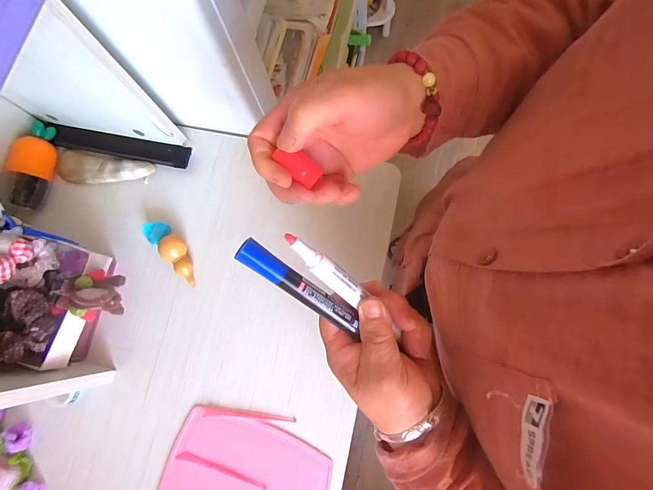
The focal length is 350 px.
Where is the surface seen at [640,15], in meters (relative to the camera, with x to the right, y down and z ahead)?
(0.152, -0.111, 0.170)

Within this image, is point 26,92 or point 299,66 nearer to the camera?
point 26,92

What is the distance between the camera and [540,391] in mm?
171

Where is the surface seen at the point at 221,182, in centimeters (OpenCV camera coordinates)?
(-14.0, -8.4, 46.7)

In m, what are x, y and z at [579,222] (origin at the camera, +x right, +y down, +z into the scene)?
(0.131, -0.012, 0.182)

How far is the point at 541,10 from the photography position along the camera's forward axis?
8.94 inches

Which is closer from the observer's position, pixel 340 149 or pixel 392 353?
pixel 392 353

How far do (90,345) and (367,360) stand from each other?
14.65 inches

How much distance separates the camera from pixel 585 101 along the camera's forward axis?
0.190 meters

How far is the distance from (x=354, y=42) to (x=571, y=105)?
45.82 inches

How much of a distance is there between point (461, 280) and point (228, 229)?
29.3 centimetres

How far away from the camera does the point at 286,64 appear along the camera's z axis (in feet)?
2.037

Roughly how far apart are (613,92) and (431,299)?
0.185m

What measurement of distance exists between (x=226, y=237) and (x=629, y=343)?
1.286 ft

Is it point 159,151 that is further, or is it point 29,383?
point 159,151

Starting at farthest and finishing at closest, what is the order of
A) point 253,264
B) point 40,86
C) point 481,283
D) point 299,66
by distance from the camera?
point 299,66 > point 40,86 > point 481,283 > point 253,264

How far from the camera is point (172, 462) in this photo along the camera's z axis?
390 millimetres

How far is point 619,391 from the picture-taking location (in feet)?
0.470

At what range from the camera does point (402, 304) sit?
24.3 cm

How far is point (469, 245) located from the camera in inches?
10.50

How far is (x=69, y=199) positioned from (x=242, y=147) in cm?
24.2

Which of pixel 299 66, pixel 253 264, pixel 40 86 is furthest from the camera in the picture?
pixel 299 66

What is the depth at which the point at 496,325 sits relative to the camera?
0.217m
